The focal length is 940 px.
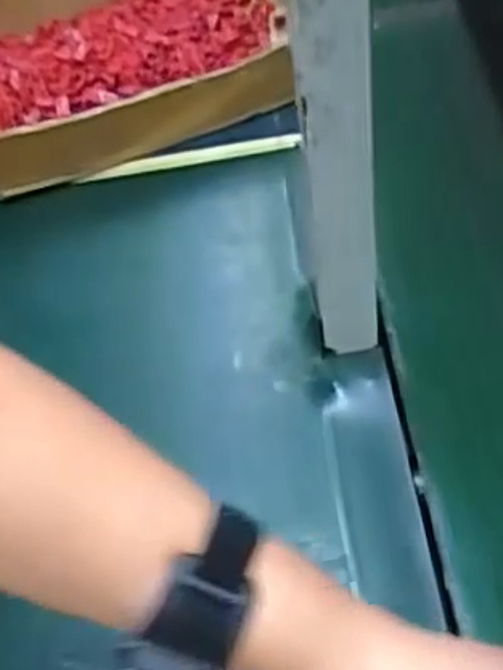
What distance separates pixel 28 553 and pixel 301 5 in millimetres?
290

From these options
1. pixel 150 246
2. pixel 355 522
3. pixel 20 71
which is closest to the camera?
pixel 355 522

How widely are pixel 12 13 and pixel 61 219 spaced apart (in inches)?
11.61

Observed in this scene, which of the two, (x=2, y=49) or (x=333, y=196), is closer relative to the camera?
(x=333, y=196)

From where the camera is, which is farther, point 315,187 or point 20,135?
point 20,135

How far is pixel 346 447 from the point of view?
65.9cm

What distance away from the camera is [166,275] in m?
0.804

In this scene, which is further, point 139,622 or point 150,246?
point 150,246

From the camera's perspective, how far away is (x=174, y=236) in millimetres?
805

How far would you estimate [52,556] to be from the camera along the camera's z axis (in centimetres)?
36.2

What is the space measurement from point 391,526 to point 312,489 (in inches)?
2.55

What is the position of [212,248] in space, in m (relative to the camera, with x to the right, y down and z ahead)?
(-0.031, -0.071, 0.782)

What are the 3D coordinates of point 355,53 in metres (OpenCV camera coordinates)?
(0.055, -0.148, 0.493)

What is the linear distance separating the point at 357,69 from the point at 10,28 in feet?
2.089

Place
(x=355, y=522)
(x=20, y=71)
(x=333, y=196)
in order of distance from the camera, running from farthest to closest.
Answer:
1. (x=20, y=71)
2. (x=355, y=522)
3. (x=333, y=196)

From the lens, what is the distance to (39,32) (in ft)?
3.234

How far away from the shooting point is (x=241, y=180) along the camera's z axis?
2.784 ft

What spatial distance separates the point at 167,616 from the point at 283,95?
618 mm

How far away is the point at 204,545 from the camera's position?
360mm

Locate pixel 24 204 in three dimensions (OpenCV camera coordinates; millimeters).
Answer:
(-202, -117, 869)

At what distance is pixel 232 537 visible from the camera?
14.63 inches

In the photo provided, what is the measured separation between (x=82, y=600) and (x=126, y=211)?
0.525 m

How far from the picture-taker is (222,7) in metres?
0.970
